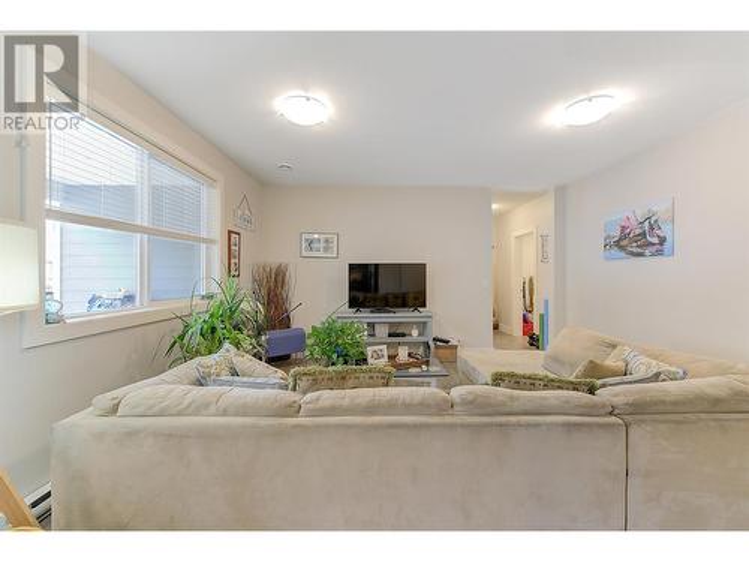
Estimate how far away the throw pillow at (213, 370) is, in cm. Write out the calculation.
Endpoints: (195, 370), (234, 370)
Real span ~ 20.4 cm
Span in pixels = 234 - 195 = 39 px
Focal length ~ 360 px
Depth = focal length * real span / span in pixels = 360 * 20.4 / 39 = 188.3 cm
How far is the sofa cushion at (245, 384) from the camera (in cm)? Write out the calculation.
Endpoints: (204, 381), (288, 384)
Real span ~ 39.1 cm
Span in pixels = sqrt((288 - 204)**2 + (384 - 381)**2) = 84 px
Depth = focal length * real span / span in pixels = 360 * 39.1 / 84 = 167.6 cm
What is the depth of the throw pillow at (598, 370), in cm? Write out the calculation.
Endpoints: (573, 373), (625, 372)
Real span ~ 28.5 cm
Span in pixels = sqrt((625 - 573)**2 + (373 - 372)**2) = 52 px
Depth = focal length * real span / span in pixels = 360 * 28.5 / 52 = 197.3 cm
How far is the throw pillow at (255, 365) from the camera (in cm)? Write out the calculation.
Endpoints: (230, 354), (285, 380)
Real span ~ 32.2 cm
Span in pixels = sqrt((285 - 230)**2 + (380 - 354)**2) = 61 px
Depth = focal length * real span / span in pixels = 360 * 32.2 / 61 = 190.0 cm
